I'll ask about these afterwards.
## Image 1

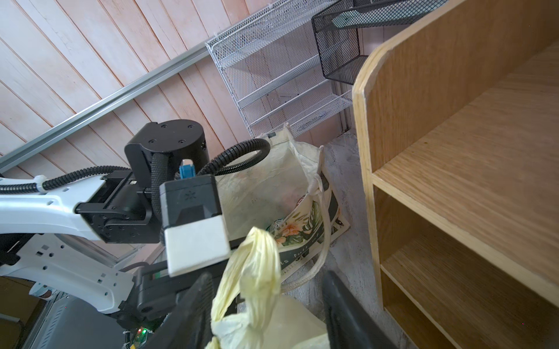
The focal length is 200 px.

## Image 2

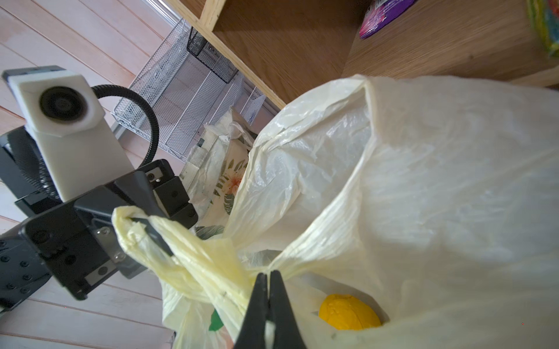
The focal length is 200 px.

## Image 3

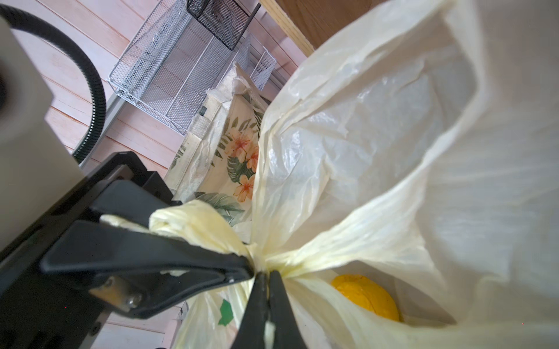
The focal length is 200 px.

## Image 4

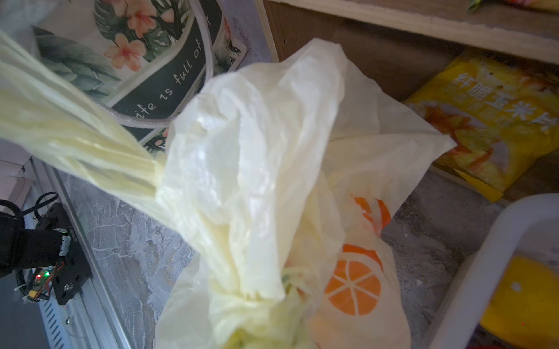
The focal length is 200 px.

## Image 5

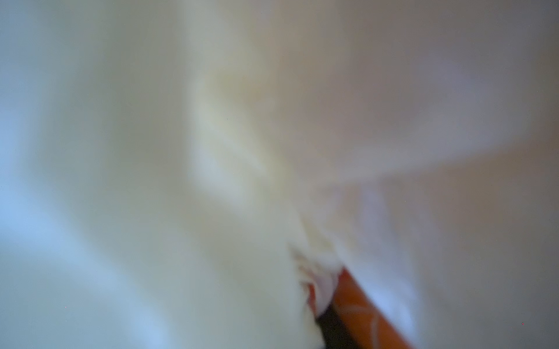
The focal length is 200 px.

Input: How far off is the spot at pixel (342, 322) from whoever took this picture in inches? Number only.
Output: 2.5
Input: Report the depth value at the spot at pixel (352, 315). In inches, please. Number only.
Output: 3.3
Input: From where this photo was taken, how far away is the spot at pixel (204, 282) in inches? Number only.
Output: 6.8
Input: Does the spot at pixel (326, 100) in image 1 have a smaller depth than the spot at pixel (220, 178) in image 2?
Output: No.
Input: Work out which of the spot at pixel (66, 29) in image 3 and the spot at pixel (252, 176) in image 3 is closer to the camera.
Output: spot at pixel (252, 176) in image 3
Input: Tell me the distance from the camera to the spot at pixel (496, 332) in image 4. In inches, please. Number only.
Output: 6.2
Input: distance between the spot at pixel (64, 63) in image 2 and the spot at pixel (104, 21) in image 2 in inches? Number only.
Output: 6.1
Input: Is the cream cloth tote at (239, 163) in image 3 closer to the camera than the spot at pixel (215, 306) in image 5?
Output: No.
